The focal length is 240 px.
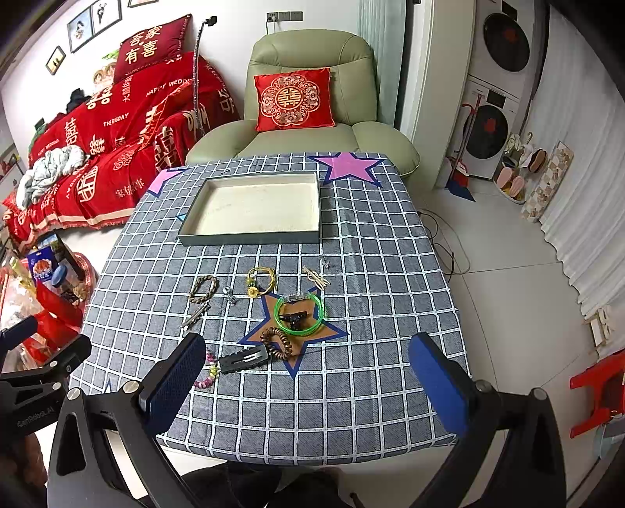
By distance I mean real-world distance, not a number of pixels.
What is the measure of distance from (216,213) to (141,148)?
1.05 meters

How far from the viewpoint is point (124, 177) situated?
1013mm

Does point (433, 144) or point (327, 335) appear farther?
point (433, 144)

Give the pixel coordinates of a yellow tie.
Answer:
(261, 282)

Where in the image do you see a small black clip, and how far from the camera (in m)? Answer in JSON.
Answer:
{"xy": [295, 317], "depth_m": 0.355}

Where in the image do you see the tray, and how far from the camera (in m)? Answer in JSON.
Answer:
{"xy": [250, 238], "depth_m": 0.449}

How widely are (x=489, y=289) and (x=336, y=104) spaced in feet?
4.22

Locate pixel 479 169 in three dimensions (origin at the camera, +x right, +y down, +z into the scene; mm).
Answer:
(1468, -821, 1516)

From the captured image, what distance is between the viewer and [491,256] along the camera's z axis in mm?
1134

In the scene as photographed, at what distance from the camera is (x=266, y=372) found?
31.8 centimetres

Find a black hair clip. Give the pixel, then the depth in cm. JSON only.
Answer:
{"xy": [244, 360], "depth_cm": 32.4}

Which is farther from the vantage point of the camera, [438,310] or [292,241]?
[292,241]

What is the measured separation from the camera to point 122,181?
102.2cm

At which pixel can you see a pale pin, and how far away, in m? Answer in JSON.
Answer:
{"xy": [315, 276], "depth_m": 0.417}

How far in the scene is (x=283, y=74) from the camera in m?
0.98

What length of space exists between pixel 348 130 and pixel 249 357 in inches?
44.07

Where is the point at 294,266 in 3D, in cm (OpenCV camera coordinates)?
(-2.1, -0.1, 42.9)

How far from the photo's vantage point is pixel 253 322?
36.6cm

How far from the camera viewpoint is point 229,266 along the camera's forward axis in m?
0.43

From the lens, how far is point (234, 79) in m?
1.32

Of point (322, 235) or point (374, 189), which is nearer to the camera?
point (322, 235)

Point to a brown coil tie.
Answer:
(278,341)

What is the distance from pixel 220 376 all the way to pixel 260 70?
4.927ft
